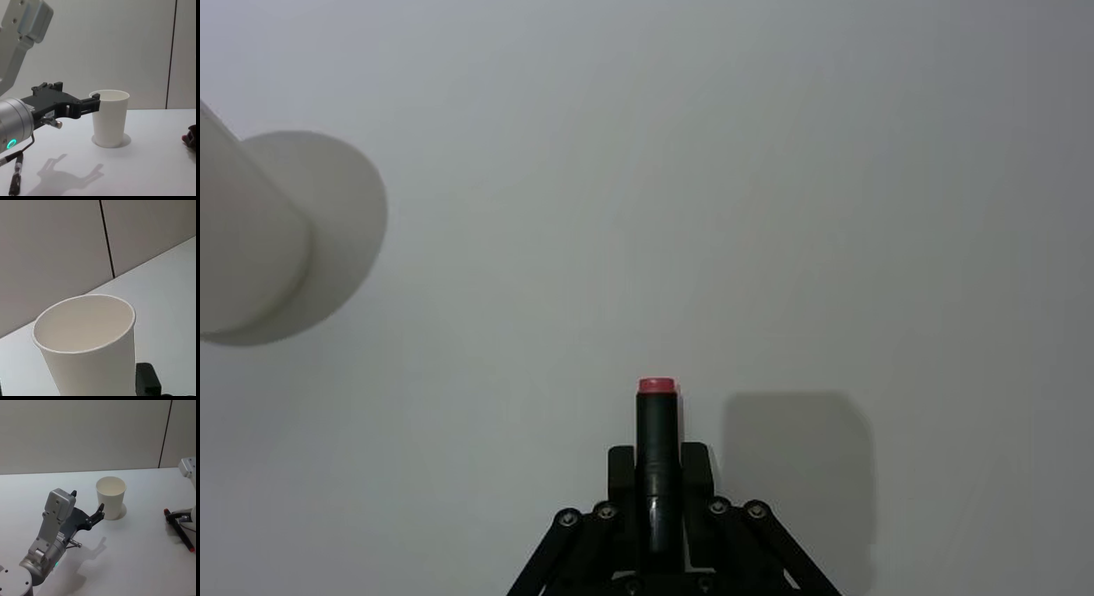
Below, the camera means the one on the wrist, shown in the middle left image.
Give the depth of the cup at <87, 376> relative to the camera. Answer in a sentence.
From the viewpoint of this photo, the cup at <87, 376> is 25.8 centimeters away.
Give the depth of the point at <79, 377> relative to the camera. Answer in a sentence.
From the viewpoint of this photo, the point at <79, 377> is 25.8 centimeters away.
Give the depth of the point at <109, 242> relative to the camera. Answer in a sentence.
From the viewpoint of this photo, the point at <109, 242> is 56.7 centimeters away.
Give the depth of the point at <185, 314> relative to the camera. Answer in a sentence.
From the viewpoint of this photo, the point at <185, 314> is 46.7 centimeters away.
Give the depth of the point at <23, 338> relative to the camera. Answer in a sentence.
From the viewpoint of this photo, the point at <23, 338> is 47.6 centimeters away.
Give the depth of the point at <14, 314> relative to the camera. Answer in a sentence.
From the viewpoint of this photo, the point at <14, 314> is 49.3 centimeters away.
